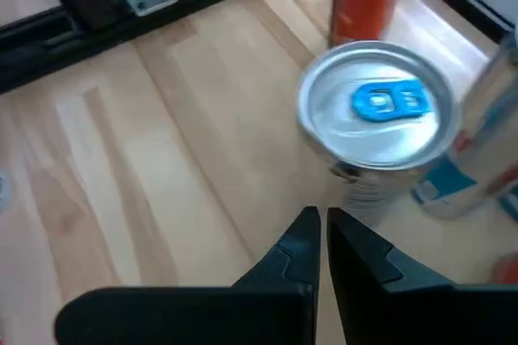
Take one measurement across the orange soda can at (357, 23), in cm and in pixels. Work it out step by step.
Actual span: about 5.8 cm
Endpoints: (331, 23), (388, 23)
Span in the image = 388 - 331 = 57 px
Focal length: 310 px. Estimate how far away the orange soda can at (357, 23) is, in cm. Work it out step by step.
Depth = focal length * actual span / span in the image = 310 * 5.8 / 57 = 31.5 cm
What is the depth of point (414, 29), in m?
0.362
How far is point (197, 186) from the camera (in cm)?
28.4
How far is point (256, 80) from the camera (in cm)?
33.4
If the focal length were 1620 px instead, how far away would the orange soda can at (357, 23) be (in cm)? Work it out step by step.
Depth = focal length * actual span / span in the image = 1620 * 5.8 / 57 = 164.8 cm
